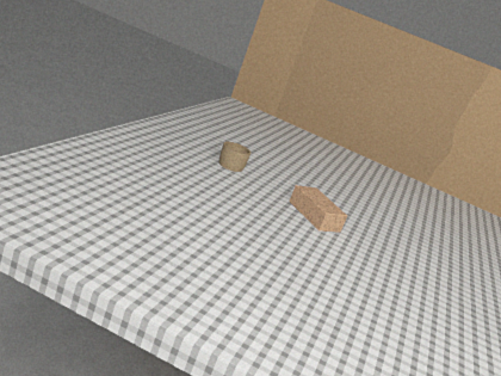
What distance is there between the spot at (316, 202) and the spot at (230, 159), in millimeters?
Roughly 154mm.
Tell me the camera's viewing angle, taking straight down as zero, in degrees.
Roughly 70 degrees.
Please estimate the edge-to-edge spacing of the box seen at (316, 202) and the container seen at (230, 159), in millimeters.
Roughly 92mm.
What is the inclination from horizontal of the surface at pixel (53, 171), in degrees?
Roughly 0 degrees.
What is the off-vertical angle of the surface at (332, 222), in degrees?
Roughly 0 degrees.
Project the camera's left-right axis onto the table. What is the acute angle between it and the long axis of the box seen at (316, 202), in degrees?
Roughly 62 degrees.
